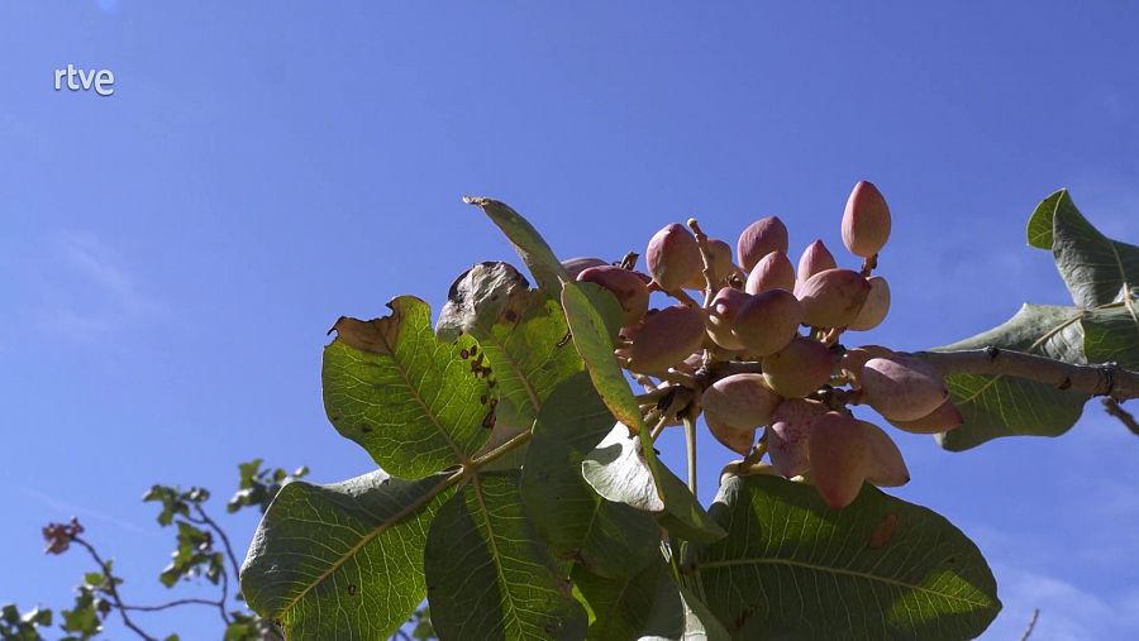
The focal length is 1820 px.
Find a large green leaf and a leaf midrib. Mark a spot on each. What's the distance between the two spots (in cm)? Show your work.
Large green leaf: pixel (511, 344), depth ≈ 43.3 cm
Leaf midrib: pixel (838, 572), depth ≈ 43.0 cm
Gap across the image ≈ 9.4 cm
Depth gap = 43.3 − 43.0 = 0.3 cm
Straight-line distance = √(gap across the image² + depth gap²) = √(9.4² + 0.3²) = 9.4 cm
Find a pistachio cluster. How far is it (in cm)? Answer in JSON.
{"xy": [778, 348], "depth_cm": 41.7}
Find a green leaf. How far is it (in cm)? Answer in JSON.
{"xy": [618, 449], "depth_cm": 39.1}
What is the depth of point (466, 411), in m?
0.45
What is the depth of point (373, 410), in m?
0.45
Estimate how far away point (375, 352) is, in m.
0.44
